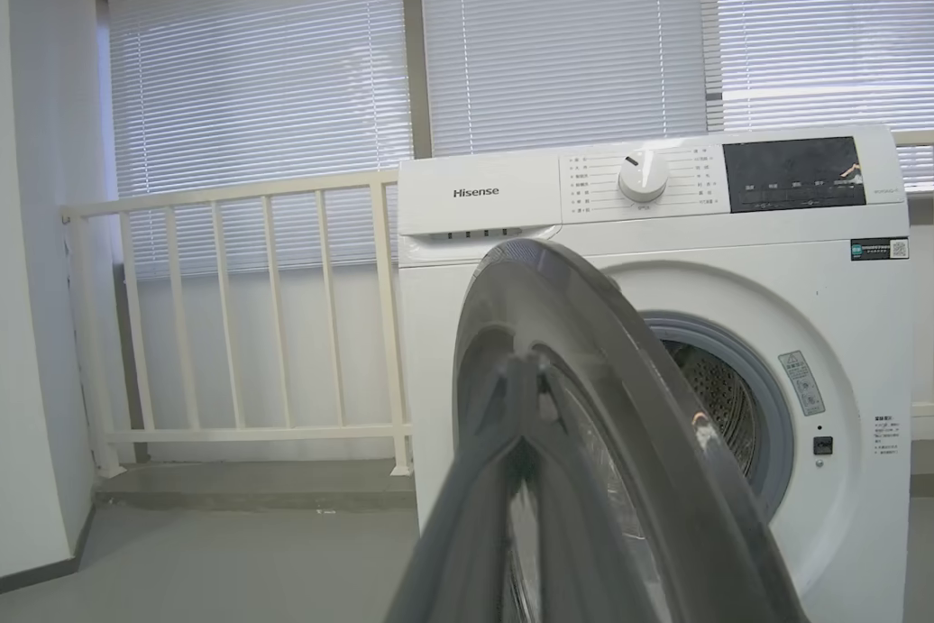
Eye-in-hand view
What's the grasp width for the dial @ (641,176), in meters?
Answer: 0.05 m
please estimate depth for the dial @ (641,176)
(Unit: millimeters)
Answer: 487 mm
